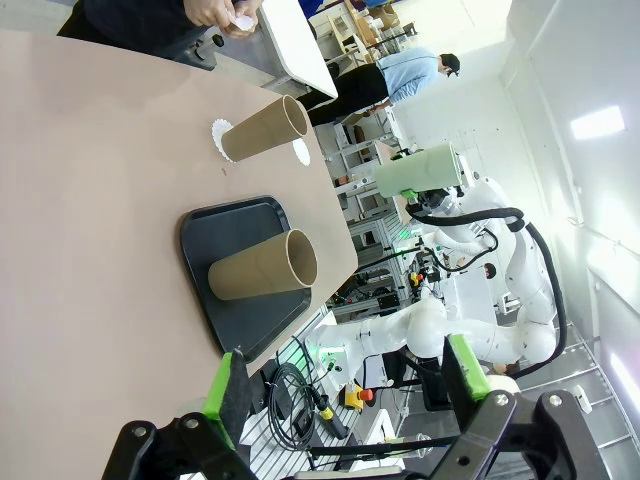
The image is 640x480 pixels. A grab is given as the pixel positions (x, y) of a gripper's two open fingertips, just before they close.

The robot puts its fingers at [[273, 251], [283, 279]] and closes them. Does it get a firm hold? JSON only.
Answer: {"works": false, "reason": "too_narrow"}

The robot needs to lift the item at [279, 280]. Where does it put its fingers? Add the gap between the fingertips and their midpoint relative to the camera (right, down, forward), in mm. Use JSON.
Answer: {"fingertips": [[266, 235], [285, 296]], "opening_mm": 90, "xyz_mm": [-62, 31, 505]}

